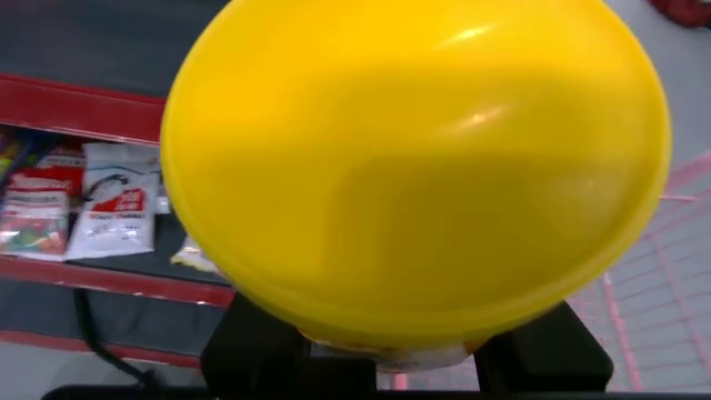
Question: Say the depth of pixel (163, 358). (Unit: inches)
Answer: 37.6 in

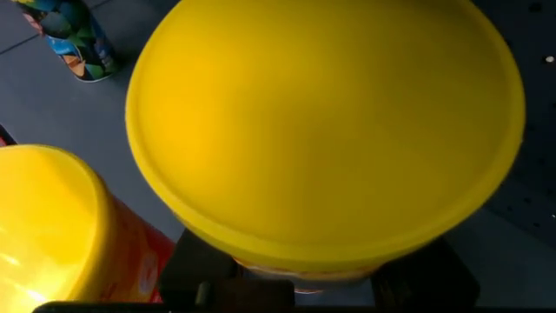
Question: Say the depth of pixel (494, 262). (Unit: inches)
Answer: 10.8 in

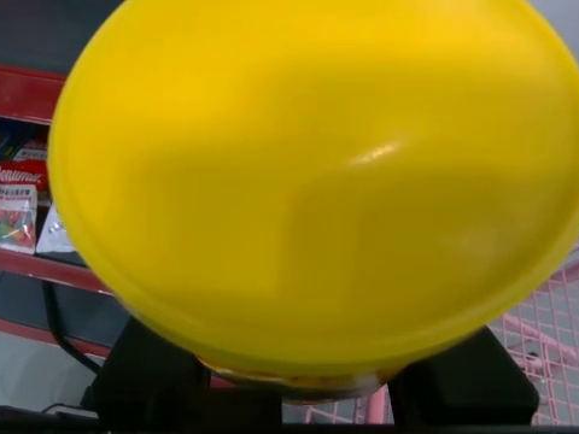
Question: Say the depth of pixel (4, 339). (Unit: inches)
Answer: 40.1 in

